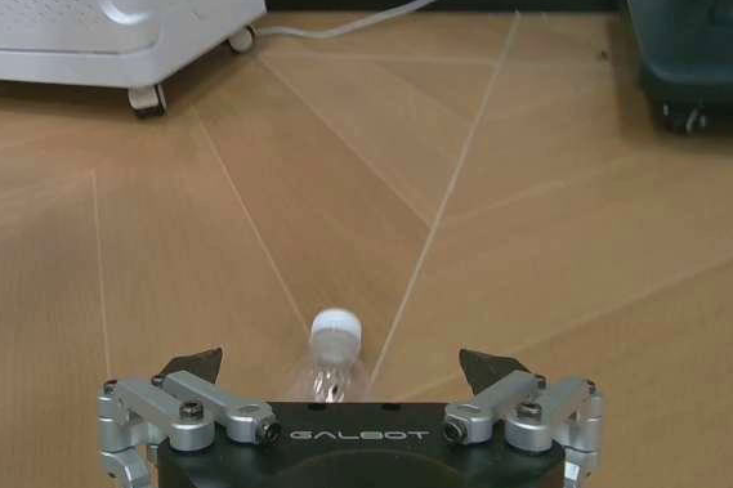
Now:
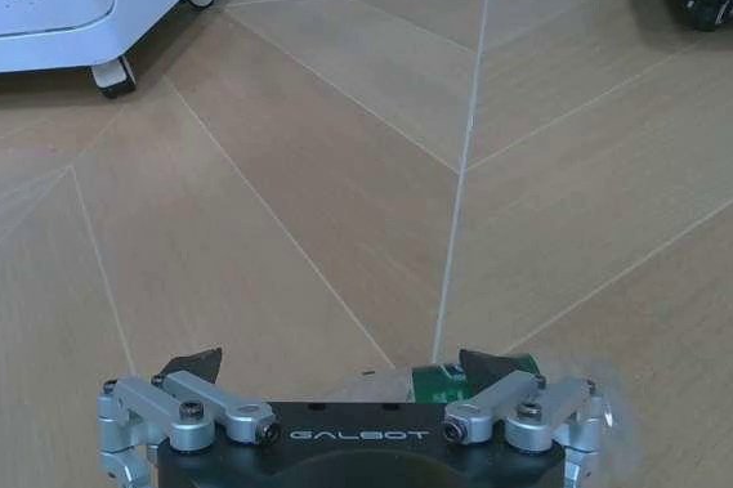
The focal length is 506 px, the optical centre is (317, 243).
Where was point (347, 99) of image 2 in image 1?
[348, 149]
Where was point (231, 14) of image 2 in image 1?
[264, 62]
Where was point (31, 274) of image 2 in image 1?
[37, 260]
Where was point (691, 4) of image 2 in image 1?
[666, 109]
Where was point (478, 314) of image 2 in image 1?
[420, 349]
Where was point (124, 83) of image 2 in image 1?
[155, 107]
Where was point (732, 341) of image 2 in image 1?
[637, 404]
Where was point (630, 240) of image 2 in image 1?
[569, 305]
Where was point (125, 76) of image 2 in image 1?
[157, 102]
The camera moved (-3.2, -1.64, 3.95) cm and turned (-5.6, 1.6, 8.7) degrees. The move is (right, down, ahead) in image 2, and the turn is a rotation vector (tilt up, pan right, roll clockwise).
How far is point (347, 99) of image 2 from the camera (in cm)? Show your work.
In image 1: (348, 149)
Lens distortion: small
With the camera's turn undone = (348, 149) rotated by (5.6, -1.6, -8.7) degrees = (316, 94)
Shift in x = 316 - 347 = -31 px
Pixels from centre = 316 - 317 = -1 px
Depth = (focal length · move right - pixels from centre · move ahead) / shift = (506 · (-3.2) - (-1) · 3.95) / (-31) = (-1619.2 - (-3.95)) / (-31) = -1615.25 / (-31) = 52.1 cm
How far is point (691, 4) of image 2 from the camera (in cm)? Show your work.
In image 1: (666, 109)
Lens distortion: small
With the camera's turn undone = (666, 109) rotated by (5.6, -1.6, -8.7) degrees = (629, 6)
Shift in x = 629 - 691 = -62 px
Pixels from centre = 629 - 317 = 312 px
Depth = (focal length · move right - pixels from centre · move ahead) / shift = (506 · (-3.2) - 312 · 3.95) / (-62) = (-1619.2 - 1232.4) / (-62) = -2851.6 / (-62) = 46.0 cm
